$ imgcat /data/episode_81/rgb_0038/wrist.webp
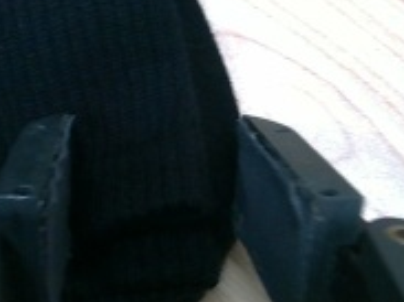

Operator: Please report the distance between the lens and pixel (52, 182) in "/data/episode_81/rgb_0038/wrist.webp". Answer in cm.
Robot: 7.2
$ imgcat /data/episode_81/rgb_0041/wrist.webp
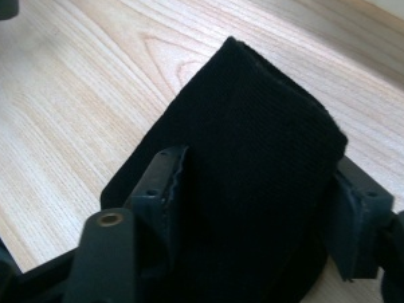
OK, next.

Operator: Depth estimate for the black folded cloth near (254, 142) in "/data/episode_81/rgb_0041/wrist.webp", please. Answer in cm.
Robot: 8.0
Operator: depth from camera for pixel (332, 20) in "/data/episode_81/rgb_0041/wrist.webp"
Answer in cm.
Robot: 12.3
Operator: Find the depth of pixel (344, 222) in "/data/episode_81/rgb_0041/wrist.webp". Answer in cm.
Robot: 7.1
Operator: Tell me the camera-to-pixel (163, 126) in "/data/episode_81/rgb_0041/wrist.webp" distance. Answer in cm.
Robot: 10.9
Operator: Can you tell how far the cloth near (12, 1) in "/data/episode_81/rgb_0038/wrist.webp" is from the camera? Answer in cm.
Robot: 9.5
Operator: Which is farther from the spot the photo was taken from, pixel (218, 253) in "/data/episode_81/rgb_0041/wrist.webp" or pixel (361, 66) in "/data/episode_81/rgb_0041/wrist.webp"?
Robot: pixel (361, 66) in "/data/episode_81/rgb_0041/wrist.webp"
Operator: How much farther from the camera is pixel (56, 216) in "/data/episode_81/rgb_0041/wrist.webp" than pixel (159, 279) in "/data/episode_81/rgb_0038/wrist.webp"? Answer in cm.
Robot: 5.3
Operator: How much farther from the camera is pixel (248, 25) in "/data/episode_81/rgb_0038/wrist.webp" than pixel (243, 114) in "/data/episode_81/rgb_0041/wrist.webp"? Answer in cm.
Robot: 4.4
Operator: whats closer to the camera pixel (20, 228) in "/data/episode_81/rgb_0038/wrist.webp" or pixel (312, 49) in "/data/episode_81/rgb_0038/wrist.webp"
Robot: pixel (20, 228) in "/data/episode_81/rgb_0038/wrist.webp"
